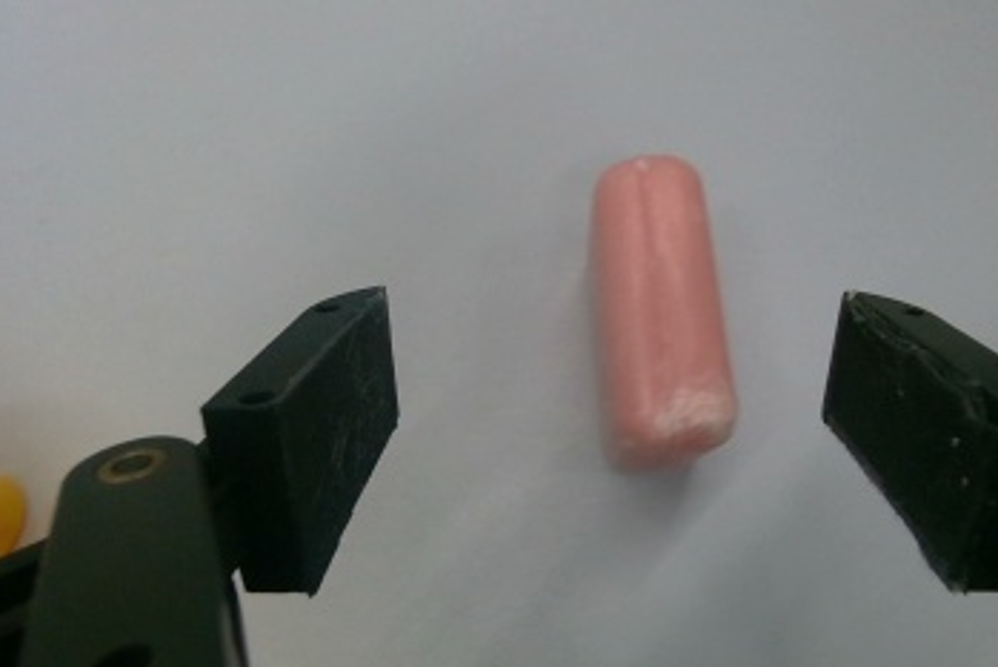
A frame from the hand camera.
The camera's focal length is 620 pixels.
How far back from the lens is the pink sausage? Approximately 14.4 cm
Let's figure out how wide the pink sausage is. Approximately 3.0 cm
Estimate the actual length of the pink sausage. Approximately 7.7 cm
